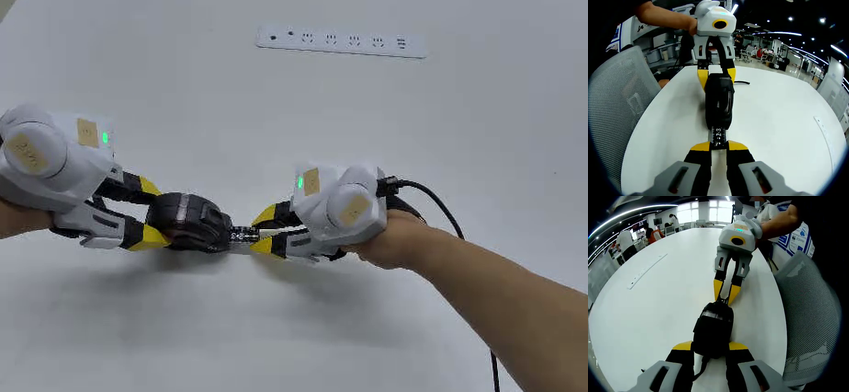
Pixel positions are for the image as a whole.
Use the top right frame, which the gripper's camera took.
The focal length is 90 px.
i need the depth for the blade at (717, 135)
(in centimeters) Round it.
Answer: Roughly 13 centimeters.
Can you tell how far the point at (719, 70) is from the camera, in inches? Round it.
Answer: The point at (719, 70) sits about 17 inches away.
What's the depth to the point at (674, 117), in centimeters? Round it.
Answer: 17 centimeters or so.
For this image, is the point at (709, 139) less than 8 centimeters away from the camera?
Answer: No.
